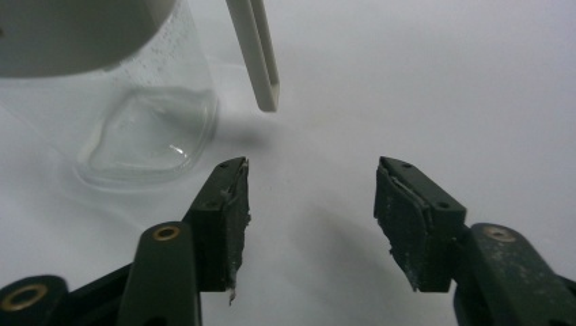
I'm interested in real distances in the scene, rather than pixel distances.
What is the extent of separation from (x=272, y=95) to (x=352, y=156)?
0.169 ft

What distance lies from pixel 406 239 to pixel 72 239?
5.61 inches

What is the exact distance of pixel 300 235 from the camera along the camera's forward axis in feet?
0.42

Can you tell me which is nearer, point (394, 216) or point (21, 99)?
point (394, 216)

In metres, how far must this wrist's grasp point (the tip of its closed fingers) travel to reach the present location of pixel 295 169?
0.04

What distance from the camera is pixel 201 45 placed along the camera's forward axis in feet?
0.69

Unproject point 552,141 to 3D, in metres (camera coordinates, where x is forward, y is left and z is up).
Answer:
(0.146, -0.132, 0.010)

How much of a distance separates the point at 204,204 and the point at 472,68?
184mm

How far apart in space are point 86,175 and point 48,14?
0.328 feet

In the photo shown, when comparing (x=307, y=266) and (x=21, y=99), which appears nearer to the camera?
(x=307, y=266)

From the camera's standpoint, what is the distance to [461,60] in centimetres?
18.4

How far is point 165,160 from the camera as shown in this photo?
0.15 metres

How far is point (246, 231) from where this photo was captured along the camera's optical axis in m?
0.13

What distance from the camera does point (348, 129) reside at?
159 millimetres

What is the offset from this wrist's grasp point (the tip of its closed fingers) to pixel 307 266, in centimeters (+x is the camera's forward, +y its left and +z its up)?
(1.0, 0.0, -3.7)

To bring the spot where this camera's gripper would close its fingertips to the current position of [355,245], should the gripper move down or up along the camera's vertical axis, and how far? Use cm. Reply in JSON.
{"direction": "down", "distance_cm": 2.8}

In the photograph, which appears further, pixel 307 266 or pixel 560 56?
pixel 560 56

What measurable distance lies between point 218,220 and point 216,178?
0.02m

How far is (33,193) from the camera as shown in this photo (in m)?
0.15

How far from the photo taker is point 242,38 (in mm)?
105

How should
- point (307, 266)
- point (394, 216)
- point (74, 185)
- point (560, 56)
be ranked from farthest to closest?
point (560, 56), point (74, 185), point (307, 266), point (394, 216)

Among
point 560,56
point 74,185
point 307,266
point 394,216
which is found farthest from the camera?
point 560,56

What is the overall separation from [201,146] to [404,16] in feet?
0.57

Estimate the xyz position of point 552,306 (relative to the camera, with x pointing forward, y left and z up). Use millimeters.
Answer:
(48, -43, -23)

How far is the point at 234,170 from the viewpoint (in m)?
0.09

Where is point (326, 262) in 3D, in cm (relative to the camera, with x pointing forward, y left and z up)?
(12.2, -1.6, -4.2)

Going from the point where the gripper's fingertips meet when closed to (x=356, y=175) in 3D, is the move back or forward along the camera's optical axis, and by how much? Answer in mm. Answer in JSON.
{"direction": "forward", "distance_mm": 31}
